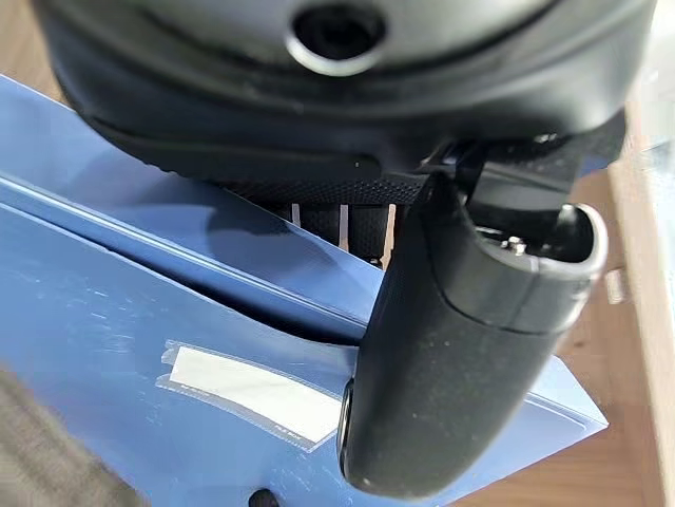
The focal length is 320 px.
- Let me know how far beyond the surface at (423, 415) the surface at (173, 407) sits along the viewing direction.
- around 7.0 centimeters
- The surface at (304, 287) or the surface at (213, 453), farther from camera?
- the surface at (213, 453)
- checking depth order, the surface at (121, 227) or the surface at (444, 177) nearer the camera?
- the surface at (444, 177)
